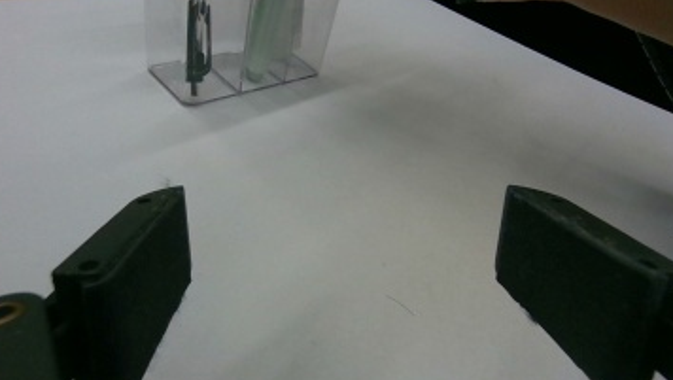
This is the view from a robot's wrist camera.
camera depth of point (70, 87) (metres) = 0.249
point (430, 316) distance to camera (metres) = 0.195
farther-by point (465, 195) vs point (203, 246) (metres) = 0.084
depth to point (465, 379) (metres) = 0.177
closer: point (503, 146) or point (401, 65) = point (503, 146)
